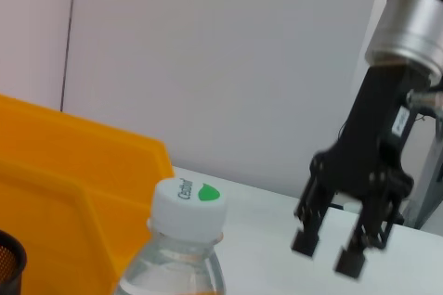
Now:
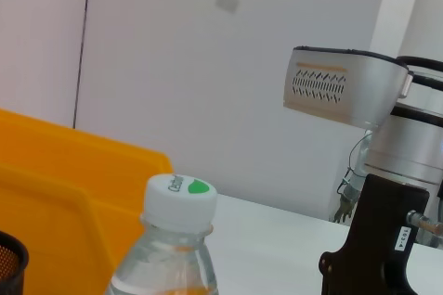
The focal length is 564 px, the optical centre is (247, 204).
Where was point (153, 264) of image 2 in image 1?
[162, 273]
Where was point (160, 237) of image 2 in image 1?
[168, 246]
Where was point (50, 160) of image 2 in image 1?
[42, 146]
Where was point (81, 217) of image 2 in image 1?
[78, 211]
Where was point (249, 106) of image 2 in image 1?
[242, 87]
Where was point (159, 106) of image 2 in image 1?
[150, 86]
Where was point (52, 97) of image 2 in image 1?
[40, 77]
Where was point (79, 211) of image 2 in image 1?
[76, 205]
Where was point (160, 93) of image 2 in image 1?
[151, 73]
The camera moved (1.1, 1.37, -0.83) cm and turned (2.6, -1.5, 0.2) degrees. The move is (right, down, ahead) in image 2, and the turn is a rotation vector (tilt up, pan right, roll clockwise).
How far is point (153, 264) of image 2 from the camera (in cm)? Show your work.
Match in image 1: (162, 273)
Lens distortion: small
With the camera's turn undone = (162, 273) rotated by (-2.6, 1.5, -0.2) degrees = (177, 299)
Parallax in y = 299 - 264 = 35 px
Pixels from centre = 299 - 204 = 95 px
Depth = (focal length * move down - pixels from centre * move ahead) / parallax = (564 * 1.37 - 95 * (-0.83)) / 35 = (772.68 - (-78.85)) / 35 = 851.53 / 35 = 24.3 cm
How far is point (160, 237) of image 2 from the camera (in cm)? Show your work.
Match in image 1: (168, 246)
Lens distortion: small
With the camera's turn undone = (168, 246) rotated by (-2.6, 1.5, -0.2) degrees = (183, 272)
Parallax in y = 272 - 237 = 35 px
Pixels from centre = 272 - 204 = 68 px
Depth = (focal length * move down - pixels from centre * move ahead) / parallax = (564 * 1.37 - 68 * (-0.83)) / 35 = (772.68 - (-56.44)) / 35 = 829.12 / 35 = 23.7 cm
